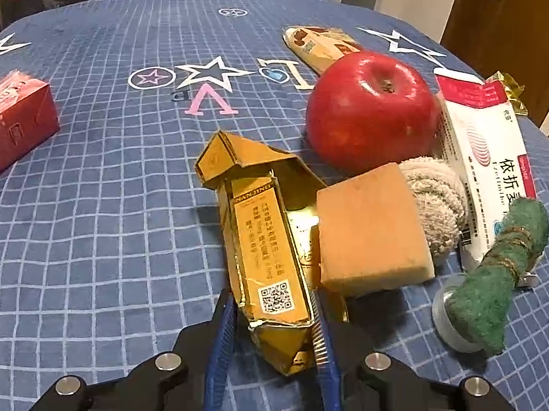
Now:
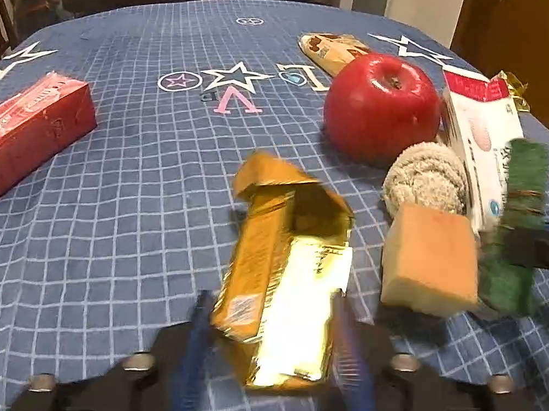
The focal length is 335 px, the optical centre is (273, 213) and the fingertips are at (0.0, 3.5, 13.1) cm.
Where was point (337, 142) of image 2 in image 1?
[320, 150]
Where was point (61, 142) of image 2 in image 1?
[20, 149]
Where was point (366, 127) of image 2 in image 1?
[354, 135]
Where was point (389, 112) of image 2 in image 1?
[380, 119]
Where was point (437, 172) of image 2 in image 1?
[434, 195]
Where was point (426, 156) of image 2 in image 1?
[423, 176]
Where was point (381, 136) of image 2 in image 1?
[370, 147]
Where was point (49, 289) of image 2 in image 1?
[2, 319]
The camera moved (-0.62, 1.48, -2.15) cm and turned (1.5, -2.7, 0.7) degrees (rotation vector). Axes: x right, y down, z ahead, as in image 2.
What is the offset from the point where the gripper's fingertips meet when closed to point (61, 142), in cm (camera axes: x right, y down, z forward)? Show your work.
Same point in image 1: (20, 149)
Lens distortion: noticeable, but triangulation still works here
Without the rotation = (20, 149) rotated by (-1.5, 2.7, -0.7) degrees = (44, 163)
Disparity in y = 163 − 142 = 21 px
Pixels from centre = 163 − 213 = -50 px
Depth = (focal length × move down − pixels from centre × move ahead) ÷ disparity = (335 × 1.48 − (-50) × (-2.15)) ÷ 21 = (495.8 − 107.5) ÷ 21 = 388.3 ÷ 21 = 18.5 cm
Right of the camera ≈ -14.0 cm
Down from the camera ≈ -4.6 cm
From the fingertips = (right, down, depth) − fingertips = (-14.0, -4.6, 18.5) − (0.0, 3.5, 13.1) = (-14.0, -8.1, 5.4) cm
Would closing now pinch that exact spot? no
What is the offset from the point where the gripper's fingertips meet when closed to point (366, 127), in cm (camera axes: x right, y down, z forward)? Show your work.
Same point in image 1: (354, 135)
Lens distortion: too large to triangulate
Estimated depth ≈ 18.9 cm
Right of the camera ≈ 5.5 cm
Down from the camera ≈ -5.1 cm
From the fingertips = (right, down, depth) − fingertips = (5.5, -5.1, 18.9) − (0.0, 3.5, 13.1) = (5.5, -8.6, 5.8) cm
Would closing now pinch that exact spot? no
